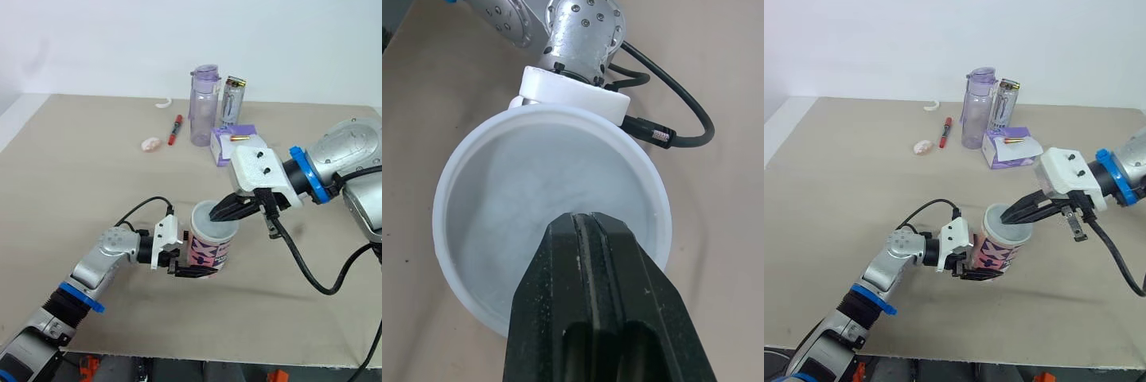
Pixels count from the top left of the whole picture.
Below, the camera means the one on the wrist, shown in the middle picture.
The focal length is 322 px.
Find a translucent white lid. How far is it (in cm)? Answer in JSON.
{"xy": [506, 184], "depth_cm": 10.3}
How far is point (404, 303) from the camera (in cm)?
20.3
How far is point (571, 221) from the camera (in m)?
0.090
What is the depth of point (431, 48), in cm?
26.1
